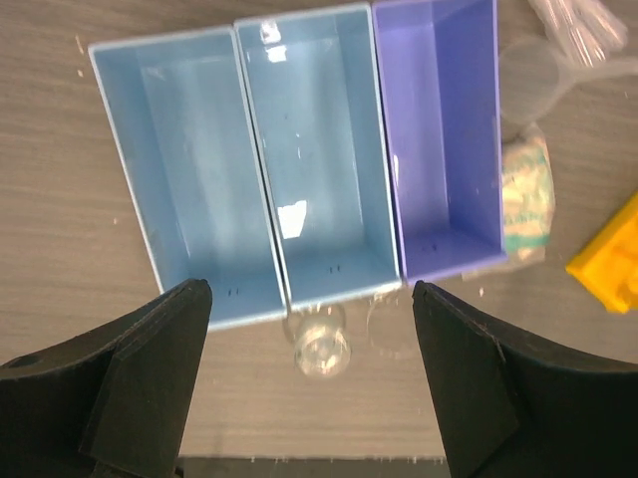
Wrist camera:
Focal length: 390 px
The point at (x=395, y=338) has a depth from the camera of 35.7 cm.
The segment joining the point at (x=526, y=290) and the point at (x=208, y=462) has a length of 33.9 cm.
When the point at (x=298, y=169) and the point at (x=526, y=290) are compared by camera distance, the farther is the point at (x=526, y=290).
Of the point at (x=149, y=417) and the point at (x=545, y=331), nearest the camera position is the point at (x=149, y=417).
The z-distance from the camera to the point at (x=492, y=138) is 24.7 cm.
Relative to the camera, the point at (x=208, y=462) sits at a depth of 36.3 cm.
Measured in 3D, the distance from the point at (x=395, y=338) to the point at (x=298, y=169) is 17.7 cm.
